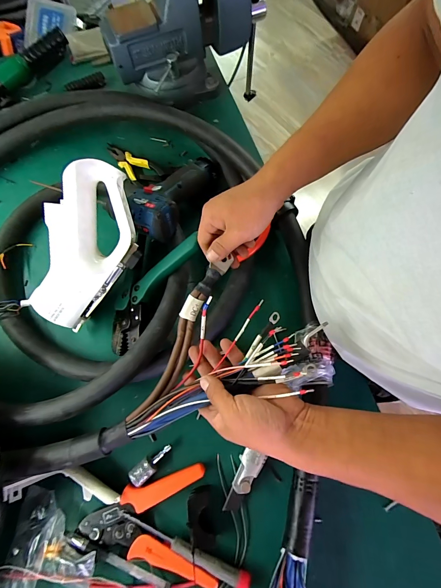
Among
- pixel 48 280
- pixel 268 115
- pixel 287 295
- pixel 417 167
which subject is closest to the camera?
pixel 417 167

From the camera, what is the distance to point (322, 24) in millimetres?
1838

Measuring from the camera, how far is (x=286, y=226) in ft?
1.488

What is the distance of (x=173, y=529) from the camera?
14.33 inches

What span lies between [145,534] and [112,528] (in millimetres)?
44

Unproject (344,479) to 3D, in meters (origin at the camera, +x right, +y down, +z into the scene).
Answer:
(0.115, 0.172, 0.268)

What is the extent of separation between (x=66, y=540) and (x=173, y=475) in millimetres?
144

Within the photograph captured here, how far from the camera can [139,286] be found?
438mm

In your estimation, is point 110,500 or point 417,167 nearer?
point 417,167

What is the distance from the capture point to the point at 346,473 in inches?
10.39

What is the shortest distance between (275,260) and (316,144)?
20.8 cm

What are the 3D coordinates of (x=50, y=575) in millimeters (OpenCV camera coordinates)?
(-200, 332, 341)

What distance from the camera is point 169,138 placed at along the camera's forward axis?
570 mm

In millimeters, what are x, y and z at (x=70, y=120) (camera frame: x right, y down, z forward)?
(-280, -325, 539)

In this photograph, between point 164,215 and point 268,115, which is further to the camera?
point 268,115

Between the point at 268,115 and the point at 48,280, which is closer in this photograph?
the point at 48,280

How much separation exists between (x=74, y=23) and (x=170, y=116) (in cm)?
63.5

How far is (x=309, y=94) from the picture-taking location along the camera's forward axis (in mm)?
1684

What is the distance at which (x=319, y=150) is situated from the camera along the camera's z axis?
30.4cm

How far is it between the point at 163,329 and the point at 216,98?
1.660 feet

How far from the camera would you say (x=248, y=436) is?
28.4 centimetres

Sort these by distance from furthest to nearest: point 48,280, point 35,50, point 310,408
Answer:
point 35,50 > point 48,280 > point 310,408

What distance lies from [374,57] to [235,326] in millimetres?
349
